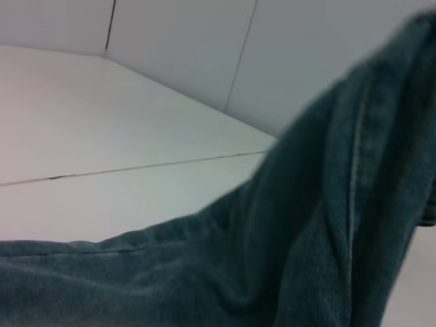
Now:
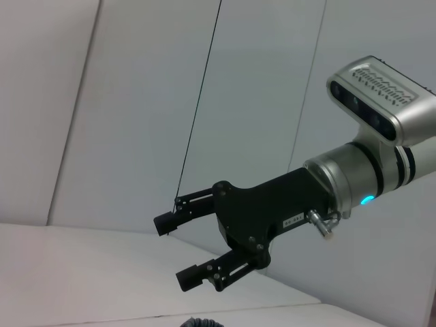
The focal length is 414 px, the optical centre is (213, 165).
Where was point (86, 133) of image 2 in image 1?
out of view
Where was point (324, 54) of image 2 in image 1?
out of view
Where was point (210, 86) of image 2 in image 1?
out of view
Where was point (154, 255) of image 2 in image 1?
[73, 81]
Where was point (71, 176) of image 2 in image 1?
out of view
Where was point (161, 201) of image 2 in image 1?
[85, 10]
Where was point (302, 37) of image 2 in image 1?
out of view
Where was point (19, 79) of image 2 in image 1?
out of view
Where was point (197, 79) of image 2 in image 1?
out of view
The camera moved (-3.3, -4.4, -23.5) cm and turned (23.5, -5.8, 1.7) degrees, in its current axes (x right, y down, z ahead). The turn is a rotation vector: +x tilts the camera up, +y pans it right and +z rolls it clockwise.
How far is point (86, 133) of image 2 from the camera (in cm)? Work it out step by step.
Same point in image 1: out of view, so can't triangulate
Depth by eye ≈ 109.5 cm
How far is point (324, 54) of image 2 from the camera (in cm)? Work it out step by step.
Same point in image 1: out of view, so can't triangulate
Depth by eye ≈ 106.7 cm
